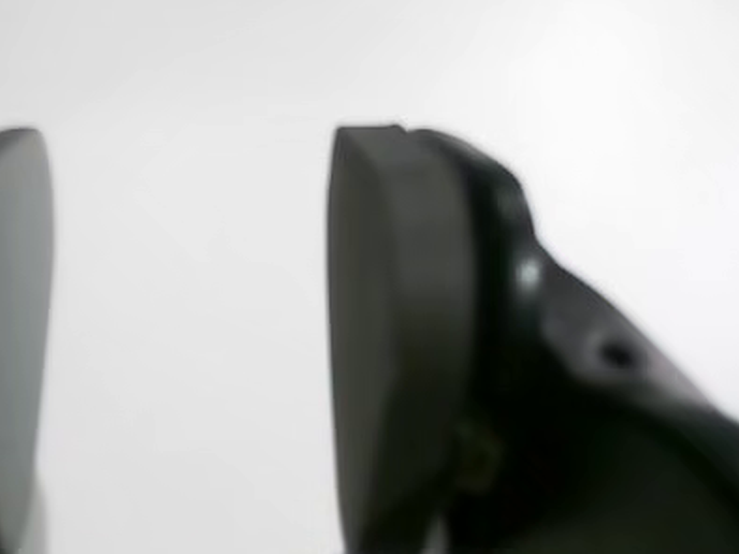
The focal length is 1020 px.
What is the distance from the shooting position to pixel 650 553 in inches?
3.05

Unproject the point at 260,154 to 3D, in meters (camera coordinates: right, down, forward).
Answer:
(-0.035, -0.039, 0.320)

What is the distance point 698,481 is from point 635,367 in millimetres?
15

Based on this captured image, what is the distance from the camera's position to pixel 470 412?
93 mm

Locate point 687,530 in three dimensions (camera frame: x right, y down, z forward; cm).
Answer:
(2.1, 1.7, 7.4)

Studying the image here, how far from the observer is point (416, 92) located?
0.349 m

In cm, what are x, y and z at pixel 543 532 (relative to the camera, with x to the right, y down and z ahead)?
(1.4, 2.2, 9.0)

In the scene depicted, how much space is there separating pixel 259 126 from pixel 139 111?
0.039m

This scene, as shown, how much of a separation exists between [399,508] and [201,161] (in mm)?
228

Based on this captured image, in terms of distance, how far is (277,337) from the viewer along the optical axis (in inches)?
11.21

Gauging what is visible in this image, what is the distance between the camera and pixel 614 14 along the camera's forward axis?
39.4 cm

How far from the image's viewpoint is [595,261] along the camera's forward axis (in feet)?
1.067

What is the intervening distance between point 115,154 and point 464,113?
0.389 feet

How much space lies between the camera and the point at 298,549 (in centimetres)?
25.1

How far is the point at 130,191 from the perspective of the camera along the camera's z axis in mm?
301

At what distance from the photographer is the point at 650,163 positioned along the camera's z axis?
35.3cm

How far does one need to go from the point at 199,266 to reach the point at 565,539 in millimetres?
216
